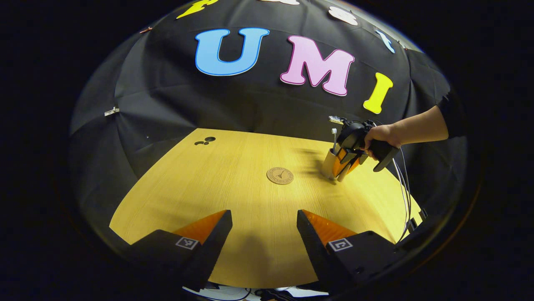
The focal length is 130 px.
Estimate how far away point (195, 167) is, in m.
0.400
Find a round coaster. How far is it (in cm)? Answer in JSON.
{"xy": [278, 174], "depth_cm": 42.7}
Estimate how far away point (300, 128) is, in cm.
68.8
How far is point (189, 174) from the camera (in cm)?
36.6
